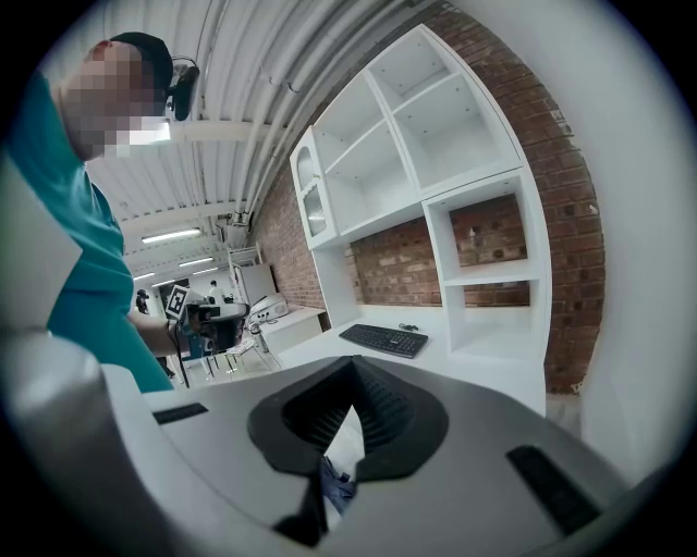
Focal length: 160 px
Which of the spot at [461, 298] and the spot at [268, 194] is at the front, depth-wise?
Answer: the spot at [461, 298]
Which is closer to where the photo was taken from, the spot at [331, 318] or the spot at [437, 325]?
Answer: the spot at [437, 325]
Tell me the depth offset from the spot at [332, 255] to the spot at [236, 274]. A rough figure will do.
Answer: about 1379 mm
